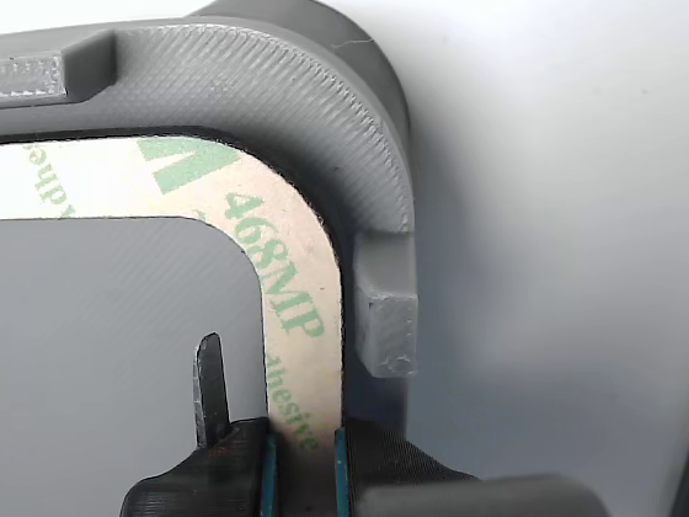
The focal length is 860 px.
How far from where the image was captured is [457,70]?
0.547 ft

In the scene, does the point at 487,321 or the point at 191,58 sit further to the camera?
the point at 487,321

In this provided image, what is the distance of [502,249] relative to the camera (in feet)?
0.596

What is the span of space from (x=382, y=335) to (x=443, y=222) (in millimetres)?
75

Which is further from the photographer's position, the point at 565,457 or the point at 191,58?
the point at 565,457

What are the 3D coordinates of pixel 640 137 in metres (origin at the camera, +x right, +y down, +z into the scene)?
(0.063, -0.026, 0.170)

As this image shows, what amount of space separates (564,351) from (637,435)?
0.034 meters

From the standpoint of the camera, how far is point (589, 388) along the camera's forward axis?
195mm

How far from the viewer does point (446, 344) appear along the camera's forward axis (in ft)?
0.629

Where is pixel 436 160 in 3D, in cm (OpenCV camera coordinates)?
(1.9, -2.0, 17.5)

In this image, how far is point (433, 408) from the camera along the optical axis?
0.198 m

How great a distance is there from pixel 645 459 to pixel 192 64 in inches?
6.09

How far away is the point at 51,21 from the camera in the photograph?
0.166m

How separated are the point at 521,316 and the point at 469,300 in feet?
0.042

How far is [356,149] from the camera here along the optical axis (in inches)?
4.72

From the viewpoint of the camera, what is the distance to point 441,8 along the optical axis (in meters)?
0.162

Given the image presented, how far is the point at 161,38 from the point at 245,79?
0.045 ft

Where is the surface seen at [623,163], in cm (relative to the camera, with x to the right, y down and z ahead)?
(5.9, -2.1, 17.2)

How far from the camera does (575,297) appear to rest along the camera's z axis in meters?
0.185

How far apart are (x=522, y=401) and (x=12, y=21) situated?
0.148 meters
